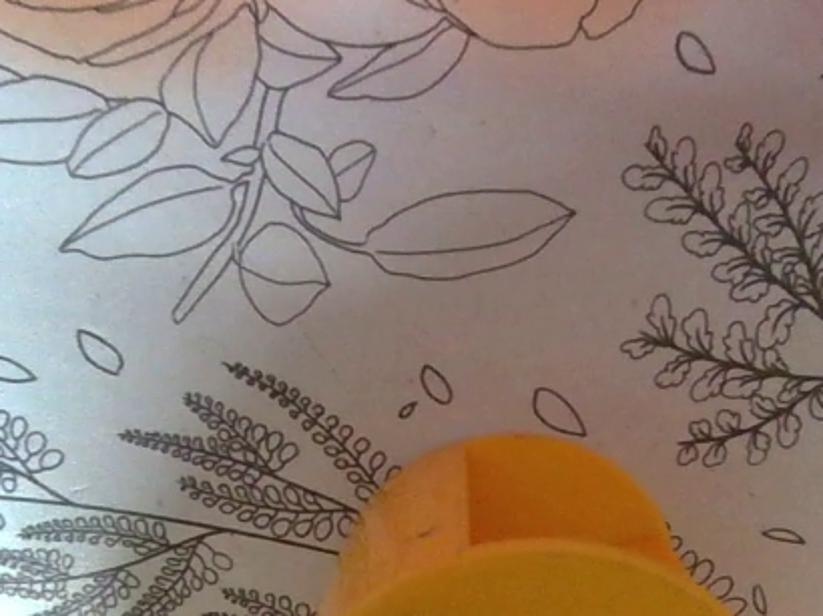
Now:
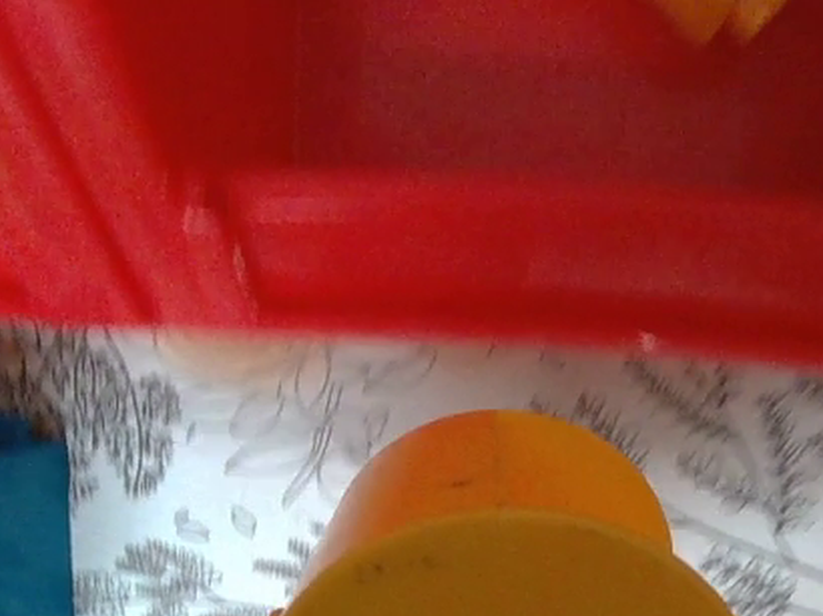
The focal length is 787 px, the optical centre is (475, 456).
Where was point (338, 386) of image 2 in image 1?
[276, 93]
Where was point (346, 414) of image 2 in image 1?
[291, 150]
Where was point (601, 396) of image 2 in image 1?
[775, 138]
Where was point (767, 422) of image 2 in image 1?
out of view
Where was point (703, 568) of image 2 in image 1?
out of view
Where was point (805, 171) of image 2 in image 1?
out of view
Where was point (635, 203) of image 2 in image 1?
out of view
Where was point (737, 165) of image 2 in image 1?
out of view
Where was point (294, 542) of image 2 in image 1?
[195, 397]
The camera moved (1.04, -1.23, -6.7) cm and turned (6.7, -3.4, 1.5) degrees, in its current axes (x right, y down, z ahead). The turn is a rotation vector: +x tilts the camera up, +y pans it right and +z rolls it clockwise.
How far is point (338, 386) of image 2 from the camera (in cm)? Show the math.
In image 1: (276, 93)
Lens distortion: small
Without the rotation = (276, 93) rotated by (-6.7, 3.4, -1.5) degrees = (325, 208)
Shift in y = 208 − 386 = -178 px
Pixels from centre = 208 − 456 = -248 px
Depth = (focal length × move down − pixels from centre × move ahead) / shift = (787 × (-1.23) − (-248) × (-6.7)) / (-178) = (-968.01 − 1661.6) / (-178) = -2629.61 / (-178) = 14.8 cm
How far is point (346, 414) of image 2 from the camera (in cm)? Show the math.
In image 1: (291, 150)
Lens distortion: small
Without the rotation = (291, 150) rotated by (-6.7, 3.4, -1.5) degrees = (339, 259)
Shift in y = 259 − 414 = -155 px
Pixels from centre = 259 − 456 = -197 px
Depth = (focal length × move down − pixels from centre × move ahead) / shift = (787 × (-1.23) − (-197) × (-6.7)) / (-155) = (-968.01 − 1319.9) / (-155) = -2287.91 / (-155) = 14.8 cm
